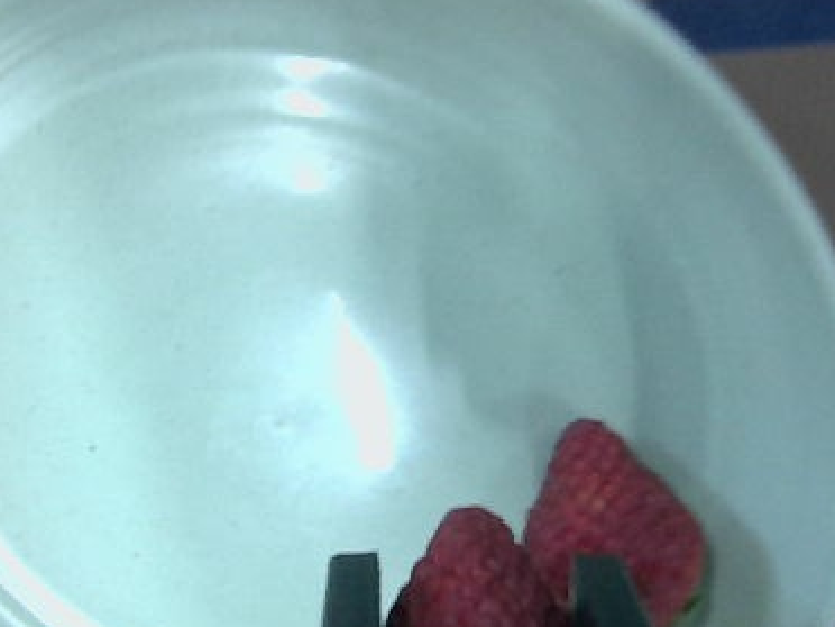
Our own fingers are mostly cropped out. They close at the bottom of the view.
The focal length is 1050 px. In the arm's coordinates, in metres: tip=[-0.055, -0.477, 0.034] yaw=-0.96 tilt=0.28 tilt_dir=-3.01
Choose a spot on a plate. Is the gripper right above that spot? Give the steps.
Plate: at (189, 216)
Where the gripper would land: (479, 620)
Offset right in the image ~ -0.054 m
Offset up in the image ~ 0.050 m
Image right, in the arm's axes = (cos(yaw), sin(yaw)) = (cos(-0.96), sin(-0.96)) = (0.574, -0.819)
Image up, in the arm's axes = (-sin(yaw), cos(yaw)) = (0.819, 0.574)
Move = offset right * image right + offset up * image up = -0.054 * (0.574, -0.819) + 0.050 * (0.819, 0.574) = (0.010, 0.073) m
Target = tip + move = (-0.055, -0.477) + (0.010, 0.073) = (-0.045, -0.404) m
Distance to move = sqrt(0.010**2 + 0.073**2) = 0.074 m
Lined up (within 0.02 m)? 0.074 >= 0.02, so no
